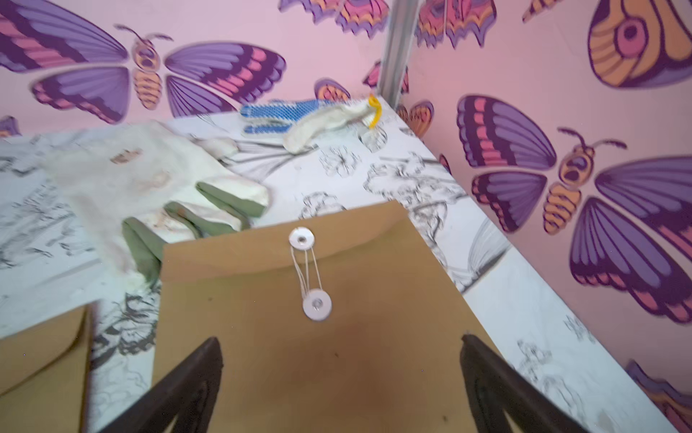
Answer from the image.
Pixel (611,309) lies at roughly 236 mm from the camera.
From the viewpoint of this photo, pixel (85,240) is 234 mm away.
As the crow flies, pixel (85,240) to pixel (62,395) is 131 mm.
From the viewpoint of this photo, pixel (420,44) is 414 mm away.
The camera is separated from pixel (72,391) by 161 mm.
In this image, the depth of pixel (62,395) is roughly 159 mm.
The scene depth at pixel (373,129) is 400 mm.
